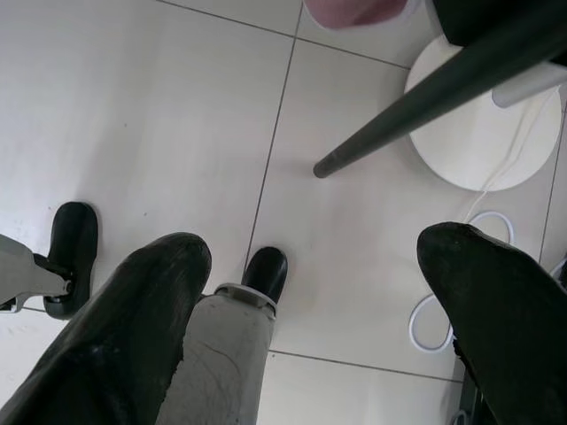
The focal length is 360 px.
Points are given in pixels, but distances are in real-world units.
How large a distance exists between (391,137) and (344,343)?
0.47m

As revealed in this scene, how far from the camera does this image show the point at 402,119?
0.24m

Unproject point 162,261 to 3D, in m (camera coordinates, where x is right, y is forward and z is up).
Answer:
(-0.026, 0.076, -0.012)

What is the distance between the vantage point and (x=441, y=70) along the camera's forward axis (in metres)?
0.19

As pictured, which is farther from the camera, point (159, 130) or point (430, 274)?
point (159, 130)

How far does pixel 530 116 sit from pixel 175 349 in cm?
80.1

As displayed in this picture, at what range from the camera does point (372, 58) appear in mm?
687

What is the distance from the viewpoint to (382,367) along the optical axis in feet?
2.13

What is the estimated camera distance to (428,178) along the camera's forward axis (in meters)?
0.68

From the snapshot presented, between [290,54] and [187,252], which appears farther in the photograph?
[290,54]

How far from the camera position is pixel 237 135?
0.64m

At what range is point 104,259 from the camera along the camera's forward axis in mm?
614

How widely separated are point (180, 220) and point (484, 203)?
56.4cm

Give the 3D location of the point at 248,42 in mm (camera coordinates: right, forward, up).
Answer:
(-64, 656, 297)

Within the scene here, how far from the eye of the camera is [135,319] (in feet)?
0.20

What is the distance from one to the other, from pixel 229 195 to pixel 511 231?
0.54m

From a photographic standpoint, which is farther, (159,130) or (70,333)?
(159,130)

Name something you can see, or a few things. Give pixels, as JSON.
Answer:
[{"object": "white cable", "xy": [411, 326]}]
